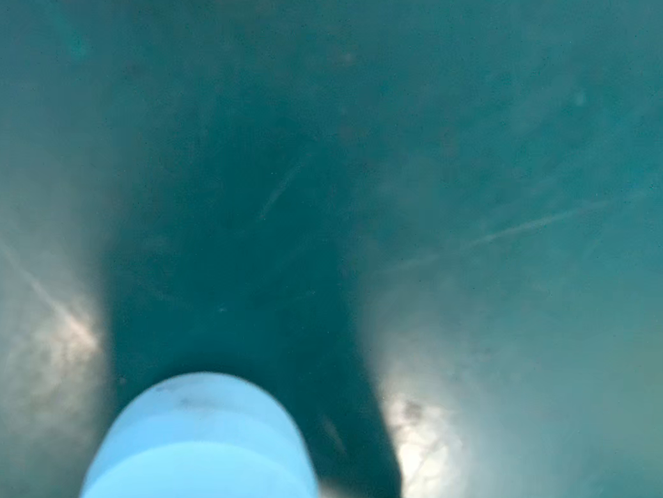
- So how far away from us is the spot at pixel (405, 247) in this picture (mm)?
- I'd estimate 80 millimetres.
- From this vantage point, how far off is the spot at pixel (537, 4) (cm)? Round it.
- Roughly 7 centimetres from the viewpoint.
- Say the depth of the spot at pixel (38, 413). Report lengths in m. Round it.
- 0.07 metres, roughly.
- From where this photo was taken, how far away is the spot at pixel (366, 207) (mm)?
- About 77 millimetres.
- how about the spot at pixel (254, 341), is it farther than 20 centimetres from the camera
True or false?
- False.
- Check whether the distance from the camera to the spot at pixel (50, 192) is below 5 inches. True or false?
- True.
